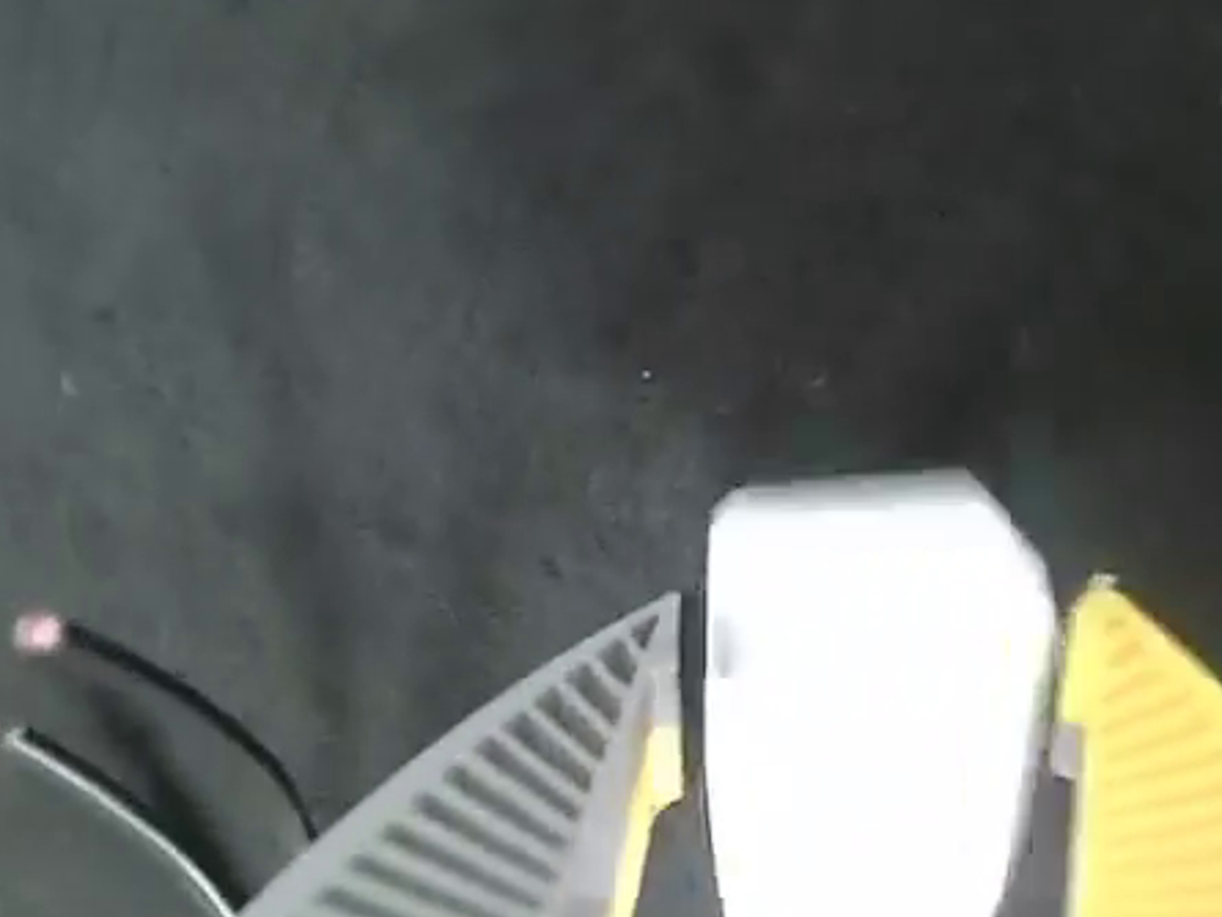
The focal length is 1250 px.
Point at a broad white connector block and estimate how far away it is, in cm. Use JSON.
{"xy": [880, 608], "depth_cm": 11.4}
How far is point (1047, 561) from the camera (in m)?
0.15
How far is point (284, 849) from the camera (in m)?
0.17
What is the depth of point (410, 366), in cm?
14.8
